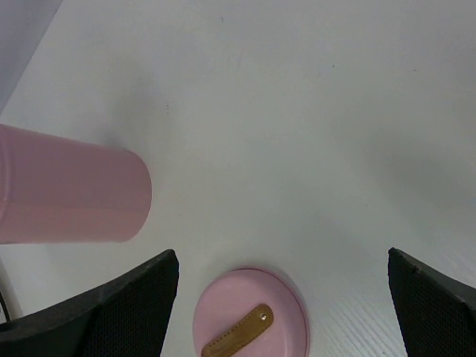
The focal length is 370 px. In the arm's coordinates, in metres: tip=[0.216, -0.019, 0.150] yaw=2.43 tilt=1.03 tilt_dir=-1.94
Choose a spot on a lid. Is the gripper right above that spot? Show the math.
Lid: at (251, 332)
Where the gripper would land: (374, 246)
Gap right in the picture: about -0.091 m
Gap up in the picture: about -0.067 m
Picture right, in the arm's axes = (cos(yaw), sin(yaw)) = (cos(2.43), sin(2.43)) = (-0.757, 0.653)
Picture up, in the arm's axes = (-sin(yaw), cos(yaw)) = (-0.653, -0.757)
Move = gap right * picture right + gap up * picture up = -0.091 * (-0.757, 0.653) + (-0.067) * (-0.653, -0.757) = (0.113, -0.009) m
Target = tip + move = (0.216, -0.019) + (0.113, -0.009) = (0.329, -0.028) m
Distance to move = sqrt(0.113^2 + (-0.009)^2) = 0.113 m
Lined up (within 0.02 m)? 0.113 >= 0.02, so no
